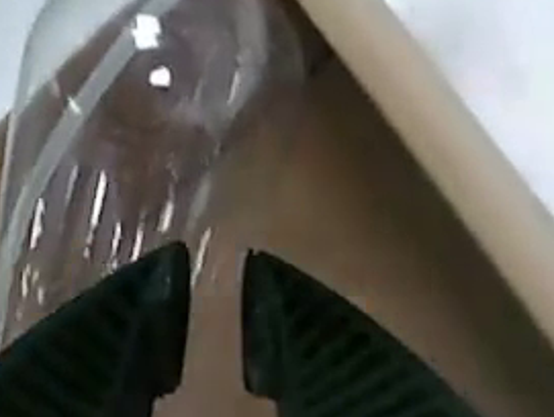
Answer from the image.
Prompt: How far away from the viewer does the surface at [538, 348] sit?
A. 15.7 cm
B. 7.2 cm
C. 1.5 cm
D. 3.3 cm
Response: A

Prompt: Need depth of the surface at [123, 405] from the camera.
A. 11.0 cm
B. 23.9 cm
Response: A

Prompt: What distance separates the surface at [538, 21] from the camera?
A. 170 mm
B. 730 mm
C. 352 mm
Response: A

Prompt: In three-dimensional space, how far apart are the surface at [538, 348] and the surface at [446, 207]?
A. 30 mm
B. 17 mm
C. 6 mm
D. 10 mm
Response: A

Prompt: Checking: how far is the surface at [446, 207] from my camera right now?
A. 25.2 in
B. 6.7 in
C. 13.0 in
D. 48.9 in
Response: B

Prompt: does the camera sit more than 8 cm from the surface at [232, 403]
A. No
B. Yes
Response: B

